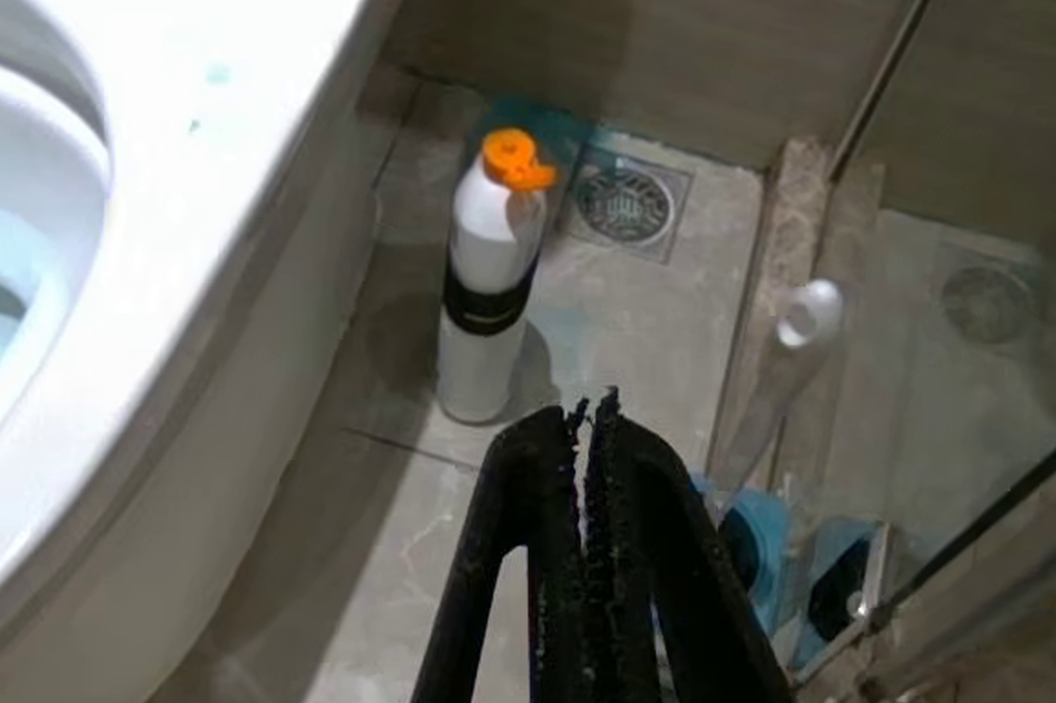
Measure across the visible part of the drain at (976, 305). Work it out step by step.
Actual size ≈ 7.9 cm
Endpoints: (941, 305), (1033, 305)
Size in pixels = 1033 - 941 = 92 px
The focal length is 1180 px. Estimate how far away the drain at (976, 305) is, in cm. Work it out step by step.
Distance from the camera = focal length * actual size / size in pixels = 1180 * 7.9 / 92 = 101.3 cm
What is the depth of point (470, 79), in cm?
104.7
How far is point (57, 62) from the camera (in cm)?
55.4
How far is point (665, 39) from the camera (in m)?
0.948
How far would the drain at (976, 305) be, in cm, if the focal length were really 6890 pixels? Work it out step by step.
Distance from the camera = focal length * actual size / size in pixels = 6890 * 7.9 / 92 = 591.6 cm
